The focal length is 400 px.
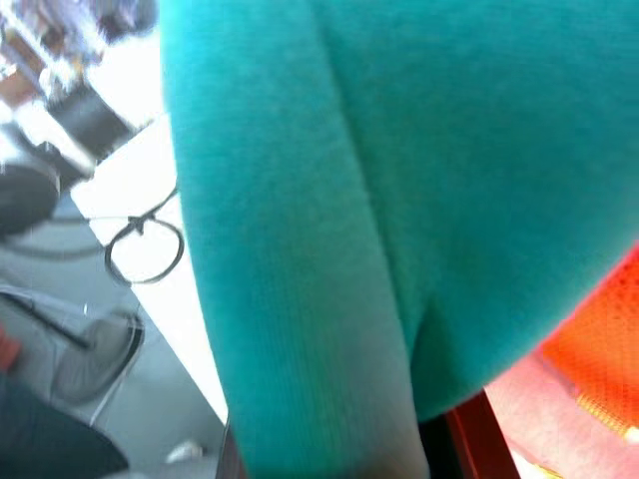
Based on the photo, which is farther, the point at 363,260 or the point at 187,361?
the point at 187,361

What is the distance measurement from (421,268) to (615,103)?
0.113 ft

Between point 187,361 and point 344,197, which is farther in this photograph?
point 187,361

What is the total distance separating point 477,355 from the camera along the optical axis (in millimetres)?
60

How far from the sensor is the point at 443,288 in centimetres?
6.0

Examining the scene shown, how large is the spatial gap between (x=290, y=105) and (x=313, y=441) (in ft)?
0.148

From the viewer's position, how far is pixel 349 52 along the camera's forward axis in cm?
5.8

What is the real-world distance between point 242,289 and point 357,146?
26mm

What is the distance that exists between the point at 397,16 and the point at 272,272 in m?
0.041

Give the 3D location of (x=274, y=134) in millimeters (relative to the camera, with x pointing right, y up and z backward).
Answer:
(-5, 14, -53)

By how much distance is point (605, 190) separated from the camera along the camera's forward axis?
0.055 m

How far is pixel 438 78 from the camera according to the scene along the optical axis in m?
0.056

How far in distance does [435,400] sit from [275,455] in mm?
27

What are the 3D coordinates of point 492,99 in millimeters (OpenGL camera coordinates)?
(25, 20, -55)

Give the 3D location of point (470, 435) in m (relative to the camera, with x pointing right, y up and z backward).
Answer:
(0.024, -0.031, -0.061)

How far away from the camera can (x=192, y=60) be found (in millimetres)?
53

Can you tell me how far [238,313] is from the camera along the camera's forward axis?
0.052 m

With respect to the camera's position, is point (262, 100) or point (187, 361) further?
point (187, 361)

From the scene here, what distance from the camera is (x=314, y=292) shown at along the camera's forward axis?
0.169 ft

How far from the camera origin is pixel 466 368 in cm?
6.0
